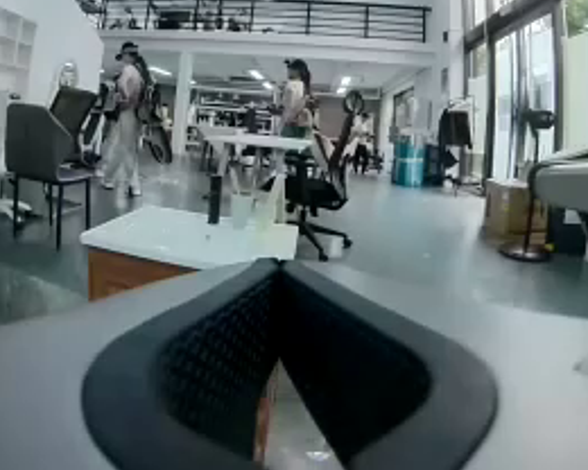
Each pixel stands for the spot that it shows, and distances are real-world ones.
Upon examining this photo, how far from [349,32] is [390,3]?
1072 mm

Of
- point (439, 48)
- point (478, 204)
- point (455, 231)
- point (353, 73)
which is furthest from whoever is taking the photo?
point (353, 73)

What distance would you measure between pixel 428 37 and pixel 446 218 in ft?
14.313

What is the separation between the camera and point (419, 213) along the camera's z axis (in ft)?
12.354

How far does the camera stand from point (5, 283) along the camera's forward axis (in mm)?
1483

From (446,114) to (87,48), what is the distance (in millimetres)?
5889

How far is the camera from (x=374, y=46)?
577.5 centimetres

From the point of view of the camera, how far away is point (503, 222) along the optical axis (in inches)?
113.29

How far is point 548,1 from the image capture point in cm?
265.5

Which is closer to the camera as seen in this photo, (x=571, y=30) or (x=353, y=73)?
(x=571, y=30)

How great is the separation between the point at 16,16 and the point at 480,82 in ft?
21.263

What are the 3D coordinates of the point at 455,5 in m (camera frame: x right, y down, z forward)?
(2.904, -3.686, 4.655)

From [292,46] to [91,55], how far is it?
12.186ft

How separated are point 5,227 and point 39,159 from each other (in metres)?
0.653

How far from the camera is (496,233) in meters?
2.996

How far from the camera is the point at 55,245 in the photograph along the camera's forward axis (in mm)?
1825

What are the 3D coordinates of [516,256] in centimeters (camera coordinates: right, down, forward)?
(162.8, 25.2, 242.0)

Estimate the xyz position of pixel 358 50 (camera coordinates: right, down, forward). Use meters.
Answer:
(1.301, -3.426, 5.825)

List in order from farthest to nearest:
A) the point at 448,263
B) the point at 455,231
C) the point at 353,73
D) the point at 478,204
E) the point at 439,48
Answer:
1. the point at 353,73
2. the point at 439,48
3. the point at 478,204
4. the point at 455,231
5. the point at 448,263

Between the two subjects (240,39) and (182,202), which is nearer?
(182,202)

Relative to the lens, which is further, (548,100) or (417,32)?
(417,32)

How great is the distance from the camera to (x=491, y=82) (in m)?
4.214

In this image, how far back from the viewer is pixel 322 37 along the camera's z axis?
5.762m
